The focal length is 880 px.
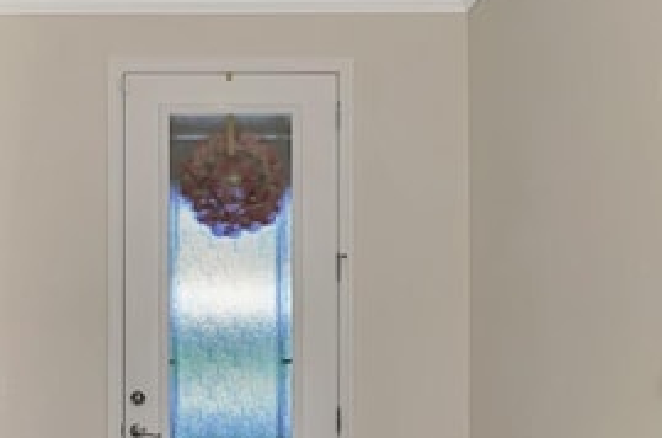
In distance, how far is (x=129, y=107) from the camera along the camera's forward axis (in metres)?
3.64

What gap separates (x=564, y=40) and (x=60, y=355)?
2198 millimetres

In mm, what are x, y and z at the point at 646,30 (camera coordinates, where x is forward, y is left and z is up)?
(2450, -786, 469)

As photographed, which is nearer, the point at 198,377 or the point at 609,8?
the point at 609,8

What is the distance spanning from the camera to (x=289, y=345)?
3.65m

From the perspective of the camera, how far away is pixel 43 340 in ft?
11.4

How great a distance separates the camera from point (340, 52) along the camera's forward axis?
3.78 metres

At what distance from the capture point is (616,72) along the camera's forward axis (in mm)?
2601

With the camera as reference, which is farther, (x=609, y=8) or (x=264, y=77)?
(x=264, y=77)

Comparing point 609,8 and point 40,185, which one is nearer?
point 609,8

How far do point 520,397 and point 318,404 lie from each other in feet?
2.81

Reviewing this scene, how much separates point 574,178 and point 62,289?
1.99 m

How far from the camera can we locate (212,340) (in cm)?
360

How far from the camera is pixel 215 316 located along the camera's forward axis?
3.62 m

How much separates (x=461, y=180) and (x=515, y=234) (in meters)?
0.59

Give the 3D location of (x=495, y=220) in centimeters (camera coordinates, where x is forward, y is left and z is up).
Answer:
(346, -61, -1)

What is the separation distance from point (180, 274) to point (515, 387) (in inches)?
54.6

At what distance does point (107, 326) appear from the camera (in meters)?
3.52

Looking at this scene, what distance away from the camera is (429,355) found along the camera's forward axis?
3714 millimetres

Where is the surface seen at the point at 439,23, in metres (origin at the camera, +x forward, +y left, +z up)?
(3.85, -0.43, 0.80)

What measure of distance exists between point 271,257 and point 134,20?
114 centimetres
